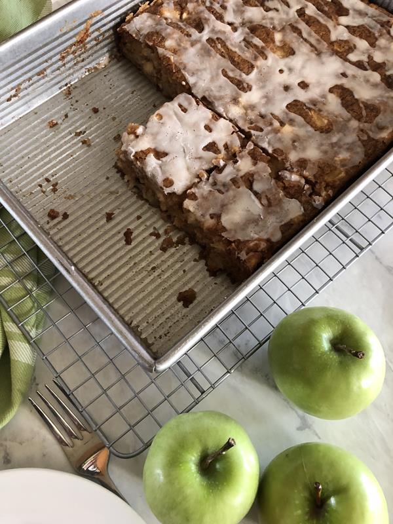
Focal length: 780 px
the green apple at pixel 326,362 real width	8.1 cm.
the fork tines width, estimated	2.0 cm.
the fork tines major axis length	4.5 cm.
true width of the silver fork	2.4 cm.
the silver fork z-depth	54.7 cm.
